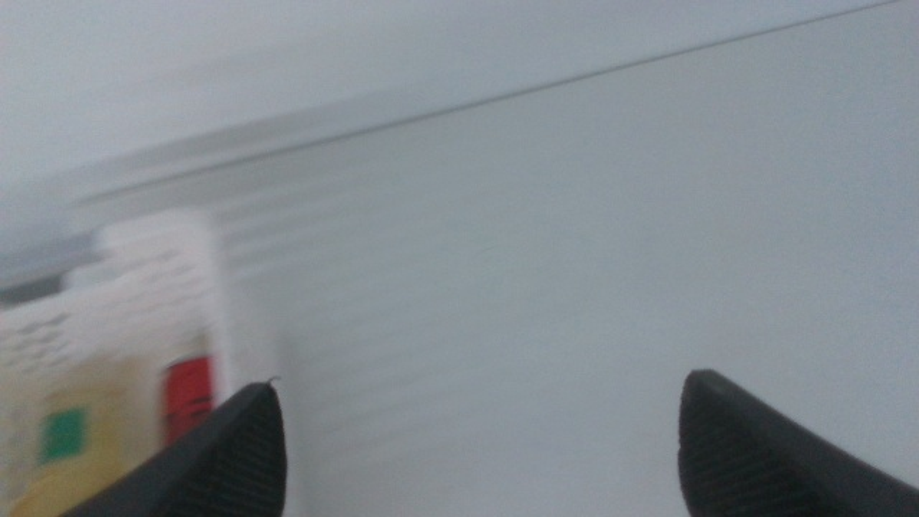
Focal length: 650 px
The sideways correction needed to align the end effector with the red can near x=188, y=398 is 0.165 m left.
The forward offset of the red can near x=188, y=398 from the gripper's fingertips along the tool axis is 0.232 m.
